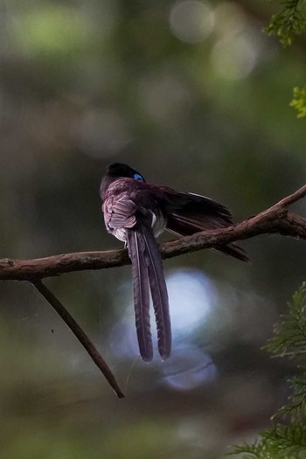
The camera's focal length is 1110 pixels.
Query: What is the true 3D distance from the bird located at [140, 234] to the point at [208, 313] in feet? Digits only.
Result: 0.8
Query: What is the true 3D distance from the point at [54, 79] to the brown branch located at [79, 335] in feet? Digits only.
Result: 1.8
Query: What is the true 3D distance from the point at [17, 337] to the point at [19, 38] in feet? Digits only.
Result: 1.4
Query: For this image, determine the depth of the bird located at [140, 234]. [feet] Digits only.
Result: 3.4
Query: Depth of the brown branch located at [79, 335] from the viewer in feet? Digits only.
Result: 3.2
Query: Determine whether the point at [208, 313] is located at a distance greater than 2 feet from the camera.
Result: yes
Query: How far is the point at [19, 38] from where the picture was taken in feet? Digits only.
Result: 4.7
